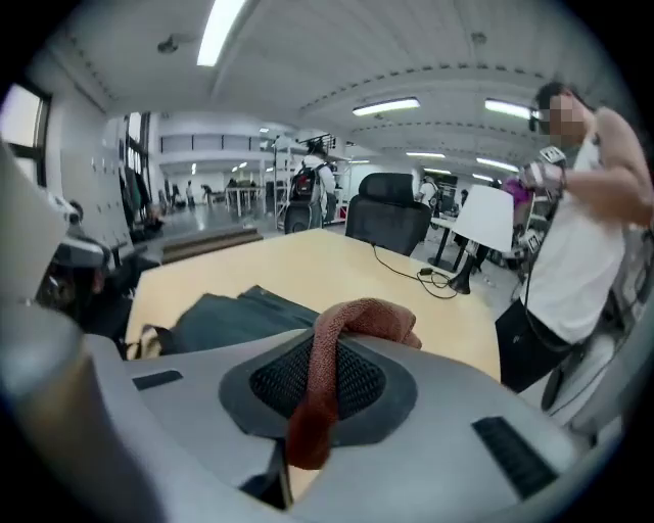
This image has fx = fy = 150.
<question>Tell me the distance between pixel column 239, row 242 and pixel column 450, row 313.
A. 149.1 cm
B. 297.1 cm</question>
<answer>B. 297.1 cm</answer>
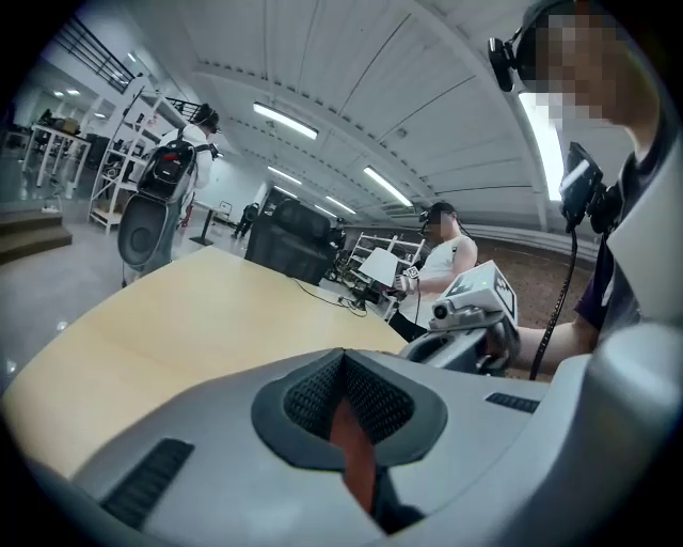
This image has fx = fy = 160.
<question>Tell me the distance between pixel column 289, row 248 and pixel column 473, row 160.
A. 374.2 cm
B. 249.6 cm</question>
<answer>B. 249.6 cm</answer>
